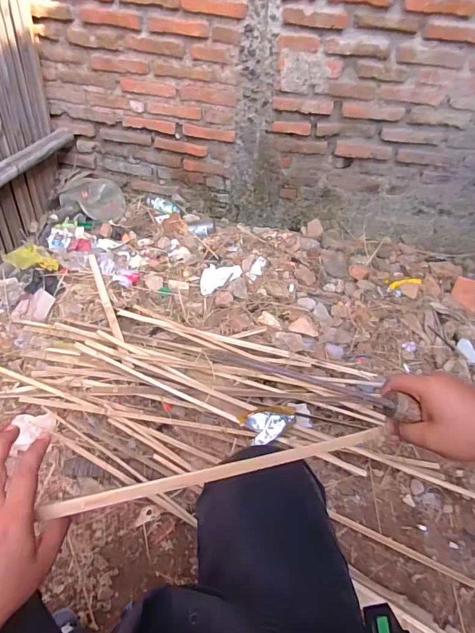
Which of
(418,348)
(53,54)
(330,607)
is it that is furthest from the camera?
(53,54)

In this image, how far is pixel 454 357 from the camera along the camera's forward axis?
1.267m

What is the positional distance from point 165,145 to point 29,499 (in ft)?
4.777

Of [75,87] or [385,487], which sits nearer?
[385,487]

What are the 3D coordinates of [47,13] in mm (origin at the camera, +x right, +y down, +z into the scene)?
(-645, -1028, 1353)

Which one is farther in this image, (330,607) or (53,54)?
(53,54)

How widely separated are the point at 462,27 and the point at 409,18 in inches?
6.52

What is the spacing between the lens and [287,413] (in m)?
1.065

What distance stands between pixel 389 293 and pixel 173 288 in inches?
30.24

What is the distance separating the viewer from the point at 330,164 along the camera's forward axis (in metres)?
1.572

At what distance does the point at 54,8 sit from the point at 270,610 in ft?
5.714

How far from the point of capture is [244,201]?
5.461 feet

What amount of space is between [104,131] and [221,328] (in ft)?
3.120

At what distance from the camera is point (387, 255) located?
5.339ft

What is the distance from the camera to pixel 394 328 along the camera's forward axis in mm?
1357

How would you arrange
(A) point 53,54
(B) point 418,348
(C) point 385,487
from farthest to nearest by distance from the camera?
(A) point 53,54, (B) point 418,348, (C) point 385,487

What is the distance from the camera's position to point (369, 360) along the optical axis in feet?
4.217

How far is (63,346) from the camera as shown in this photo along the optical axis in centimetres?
115.6

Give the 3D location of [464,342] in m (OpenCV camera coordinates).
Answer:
(0.709, 0.079, 1.313)

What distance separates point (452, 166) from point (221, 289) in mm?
990

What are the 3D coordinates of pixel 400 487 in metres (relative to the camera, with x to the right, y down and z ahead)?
(0.393, 0.412, 1.030)

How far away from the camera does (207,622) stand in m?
0.414

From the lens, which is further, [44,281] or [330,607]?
[44,281]
